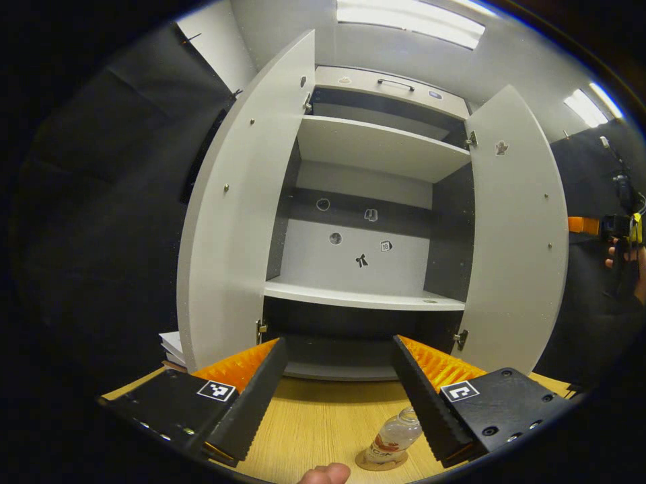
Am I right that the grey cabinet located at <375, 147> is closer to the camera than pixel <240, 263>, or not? No
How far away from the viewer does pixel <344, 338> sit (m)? Close to 0.625 meters.
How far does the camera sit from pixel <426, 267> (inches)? I'd estimate 26.2 inches.
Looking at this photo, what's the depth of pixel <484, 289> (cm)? It's about 35.0 centimeters away.
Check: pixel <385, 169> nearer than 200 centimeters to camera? Yes
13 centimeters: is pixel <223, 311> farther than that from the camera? Yes
